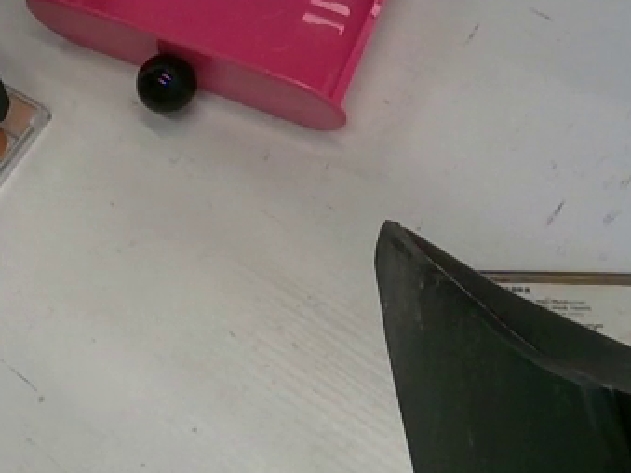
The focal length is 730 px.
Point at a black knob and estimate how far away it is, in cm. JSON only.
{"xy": [164, 84], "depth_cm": 35.6}
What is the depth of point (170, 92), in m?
0.356
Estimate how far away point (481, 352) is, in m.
0.095
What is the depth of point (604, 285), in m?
0.321
